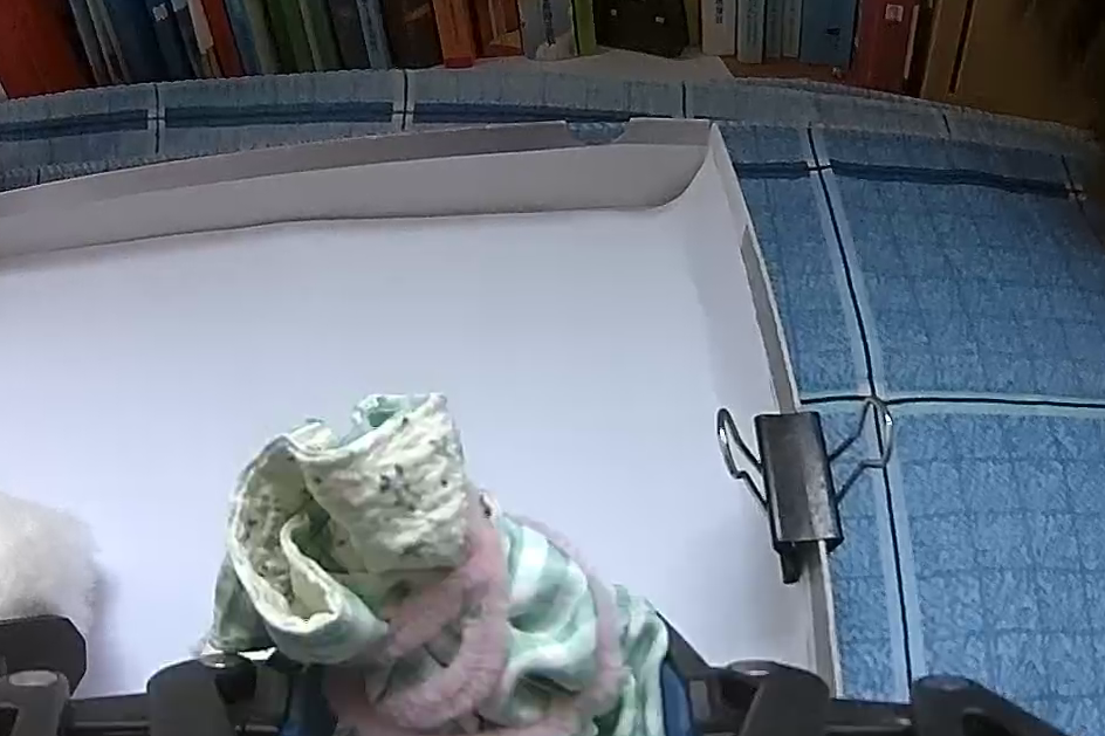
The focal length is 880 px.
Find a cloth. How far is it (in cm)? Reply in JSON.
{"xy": [494, 683], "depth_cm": 10.0}
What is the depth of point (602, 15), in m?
0.358
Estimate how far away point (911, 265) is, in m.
0.257
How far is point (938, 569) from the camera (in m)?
0.193
